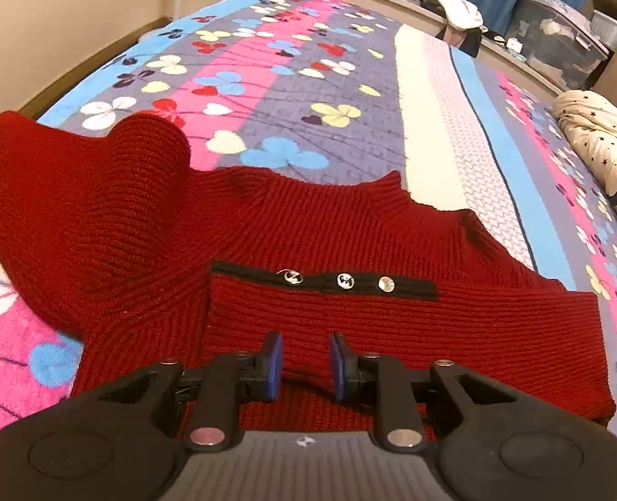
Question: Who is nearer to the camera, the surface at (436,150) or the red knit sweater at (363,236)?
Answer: The red knit sweater at (363,236)

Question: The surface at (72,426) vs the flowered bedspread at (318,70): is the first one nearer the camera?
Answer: Yes

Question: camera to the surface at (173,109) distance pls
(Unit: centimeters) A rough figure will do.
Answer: 35 centimeters

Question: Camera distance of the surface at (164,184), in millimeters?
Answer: 227 millimeters

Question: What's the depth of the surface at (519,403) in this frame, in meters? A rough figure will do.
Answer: 0.06 meters

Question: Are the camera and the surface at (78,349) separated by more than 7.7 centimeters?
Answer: Yes

